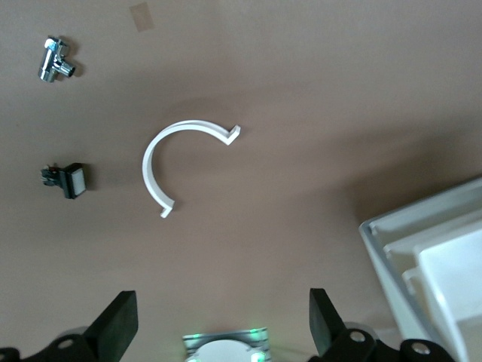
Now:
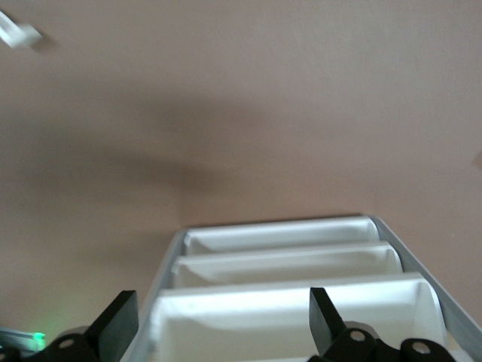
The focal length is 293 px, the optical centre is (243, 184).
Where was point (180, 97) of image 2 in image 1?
[345, 131]
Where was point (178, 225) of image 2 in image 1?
[355, 222]
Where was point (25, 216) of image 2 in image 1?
[241, 252]
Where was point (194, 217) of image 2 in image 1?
[368, 212]
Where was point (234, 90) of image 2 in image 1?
[387, 110]
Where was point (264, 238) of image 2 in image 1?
[431, 210]
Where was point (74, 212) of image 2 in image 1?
[275, 238]
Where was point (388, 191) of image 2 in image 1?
out of view
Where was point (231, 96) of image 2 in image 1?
[385, 116]
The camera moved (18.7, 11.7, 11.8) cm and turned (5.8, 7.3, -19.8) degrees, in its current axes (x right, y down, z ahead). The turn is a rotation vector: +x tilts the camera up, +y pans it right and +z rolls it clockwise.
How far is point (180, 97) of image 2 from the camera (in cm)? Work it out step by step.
Match in image 1: (345, 131)
Lens distortion: small
With the camera's turn undone = (345, 131) rotated by (-5.8, -7.3, 19.8) degrees = (311, 192)
Parallax in x = 311 - 180 = 131 px
Pixels from centre = 311 - 243 = 68 px
Depth = (focal length * move right - pixels from centre * move ahead) / parallax = (293 * 18.7 - 68 * 11.8) / 131 = (5479.1 - 802.4) / 131 = 4676.7 / 131 = 35.7 cm
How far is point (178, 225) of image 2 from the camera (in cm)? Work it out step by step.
Match in image 1: (355, 222)
Lens distortion: small
With the camera's turn undone = (355, 222) rotated by (-5.8, -7.3, 19.8) degrees = (293, 279)
Parallax in x = 293 - 178 = 115 px
Pixels from centre = 293 - 243 = 50 px
Depth = (focal length * move right - pixels from centre * move ahead) / parallax = (293 * 18.7 - 50 * 11.8) / 115 = (5479.1 - 590) / 115 = 4889.1 / 115 = 42.5 cm
